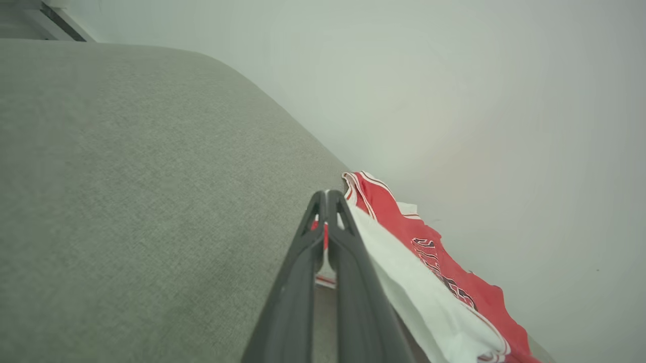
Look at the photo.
How far away does the point at x=563, y=197 sit from the point where this was shot?
Depth: 21.1 inches.
From this vantage point, how far off is the point at x=536, y=179?
Looks like 21.0 inches.
Can you tell how far the point at x=88, y=297 is from the camera?
Roughly 4.7 inches.
farther from camera: the point at x=524, y=296 or the point at x=414, y=134?
The point at x=524, y=296 is further away.
Pick the farther one: the point at x=125, y=31 or the point at x=187, y=307.
The more distant is the point at x=125, y=31.
What's the straight distance from the point at x=88, y=297 over to the point at x=563, y=197?
About 31.1 inches.
how far the point at x=414, y=134 from the point at x=187, y=307
Looks like 21.3 inches.
